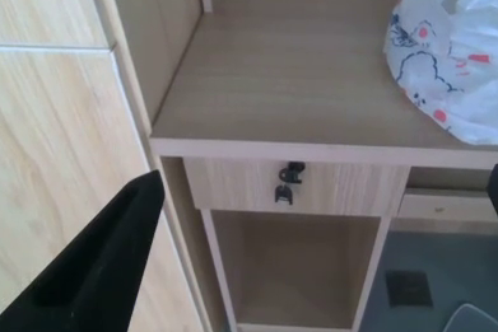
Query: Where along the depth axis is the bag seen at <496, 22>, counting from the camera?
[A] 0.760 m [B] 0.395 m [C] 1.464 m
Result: [B]
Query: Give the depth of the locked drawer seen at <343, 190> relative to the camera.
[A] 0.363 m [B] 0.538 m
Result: [B]
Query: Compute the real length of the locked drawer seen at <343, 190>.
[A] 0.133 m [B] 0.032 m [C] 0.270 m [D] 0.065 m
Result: [C]
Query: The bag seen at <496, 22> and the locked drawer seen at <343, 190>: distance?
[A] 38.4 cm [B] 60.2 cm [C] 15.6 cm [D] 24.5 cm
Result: [D]
